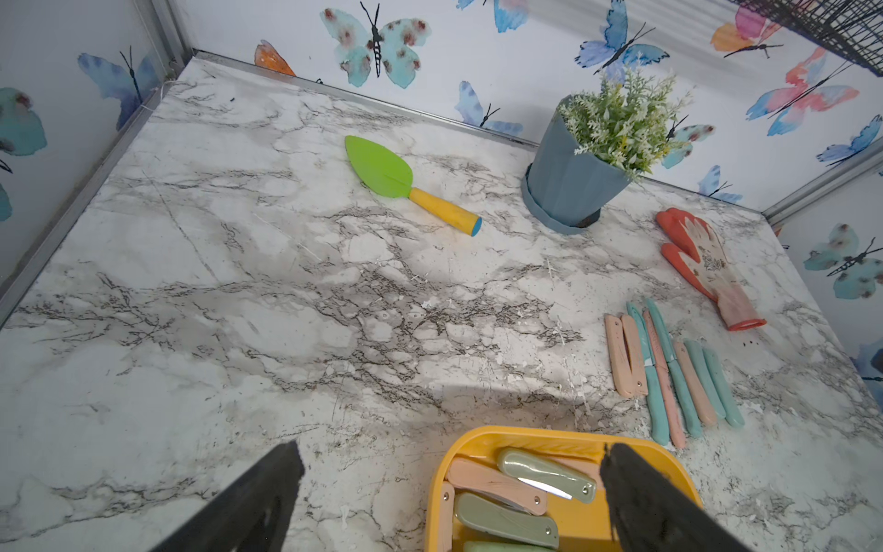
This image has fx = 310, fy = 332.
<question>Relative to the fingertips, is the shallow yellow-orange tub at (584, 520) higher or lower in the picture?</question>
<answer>In the picture, the shallow yellow-orange tub at (584, 520) appears lower than the fingertips.</answer>
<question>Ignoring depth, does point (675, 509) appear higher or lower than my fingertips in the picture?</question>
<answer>Point (675, 509) is lower in the picture.</answer>
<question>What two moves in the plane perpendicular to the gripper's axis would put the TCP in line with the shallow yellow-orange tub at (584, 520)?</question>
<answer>It's 5.2 inches right and 9.3 inches down in the gripper's frame.</answer>
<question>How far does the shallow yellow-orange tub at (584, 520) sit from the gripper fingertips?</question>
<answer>It's 11.5 inches.</answer>
